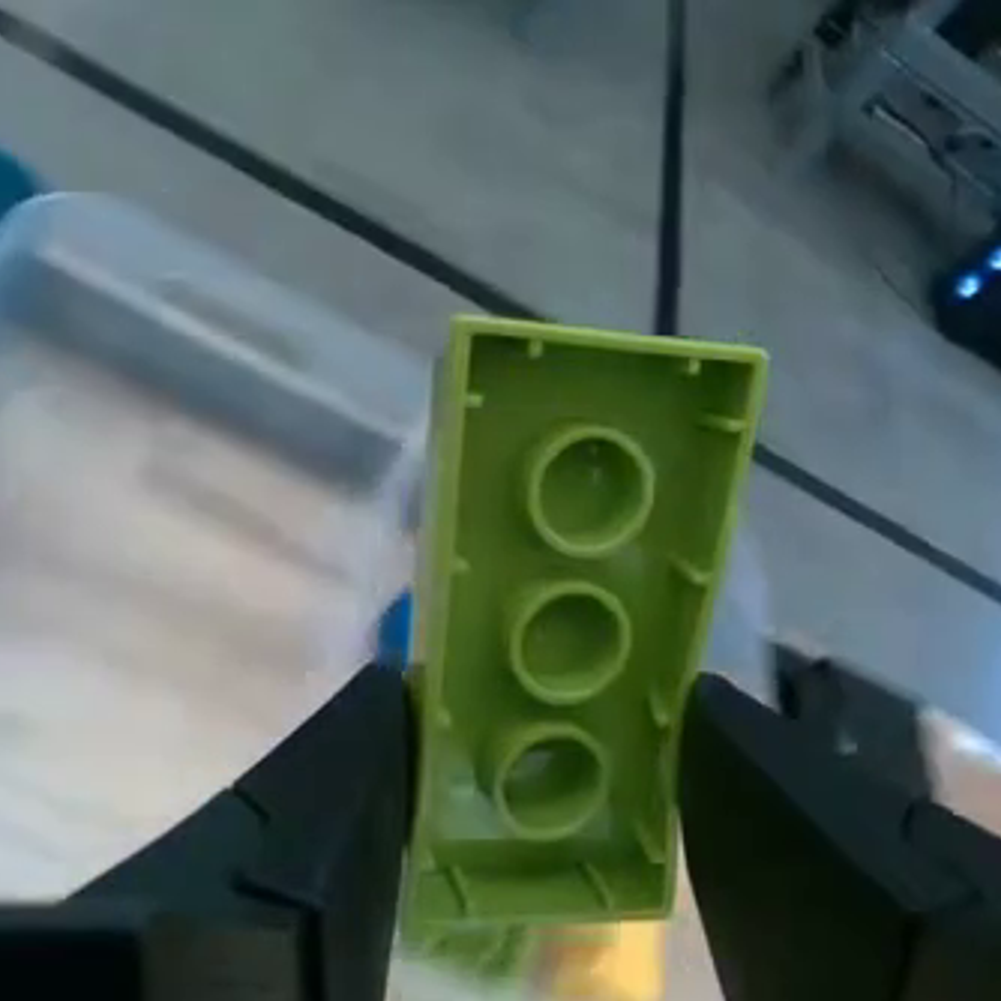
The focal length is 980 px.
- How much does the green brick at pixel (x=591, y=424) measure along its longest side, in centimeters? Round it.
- 6 centimeters.
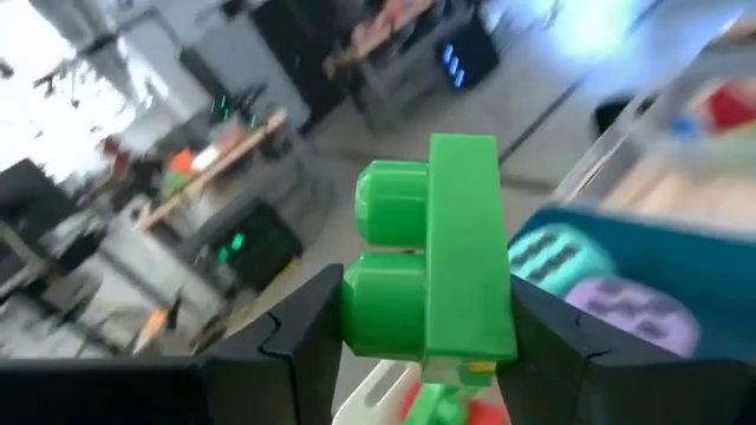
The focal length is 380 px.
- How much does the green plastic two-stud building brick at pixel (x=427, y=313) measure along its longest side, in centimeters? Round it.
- 6 centimeters.
